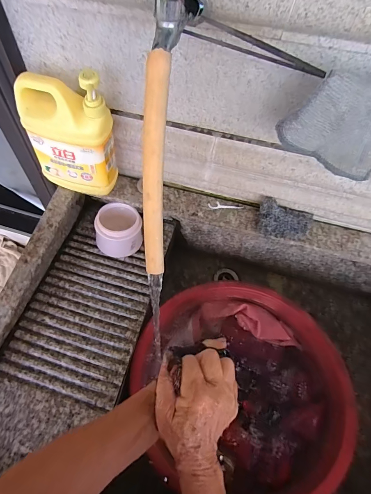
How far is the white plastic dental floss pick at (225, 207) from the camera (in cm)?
61.5
